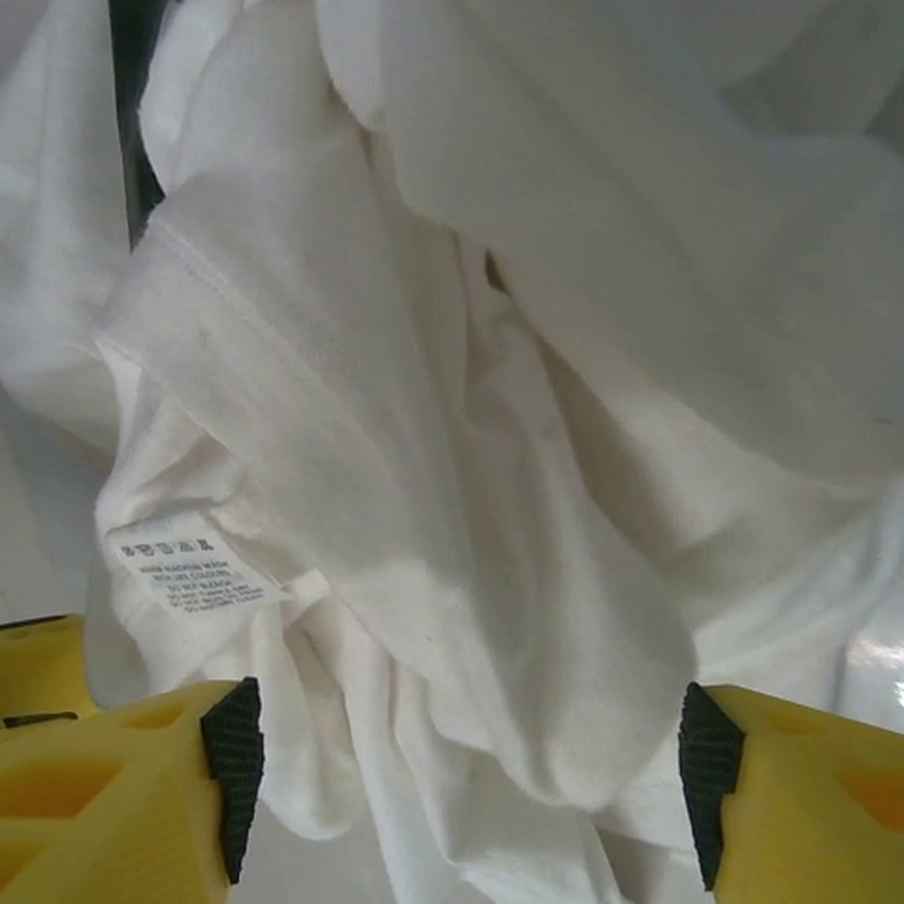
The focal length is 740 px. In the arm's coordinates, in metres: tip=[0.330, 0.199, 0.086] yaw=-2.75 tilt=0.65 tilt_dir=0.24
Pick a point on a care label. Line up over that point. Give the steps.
Care label: at (193, 567)
Going straight down, the gripper lands at: (559, 635)
Offset right in the picture ≈ -0.069 m
Offset up in the picture ≈ -0.005 m (measured parallel to the ground, though from here the point appears above the landing spot)
Picture right, in the arm's axes = (cos(yaw), sin(yaw)) = (cos(-2.75), sin(-2.75)) = (-0.924, -0.382)
Picture up, in the arm's axes = (-sin(yaw), cos(yaw)) = (0.382, -0.924)
Move = offset right * picture right + offset up * picture up = -0.069 * (-0.924, -0.382) + (-0.005) * (0.382, -0.924) = (0.062, 0.031) m
New position = tip + move = (0.330, 0.199) + (0.062, 0.031) = (0.392, 0.230) m
Distance to move = sqrt(0.062^2 + 0.031^2) = 0.069 m
Lined up before the move (within 0.02 m)? 0.069 >= 0.02, so no
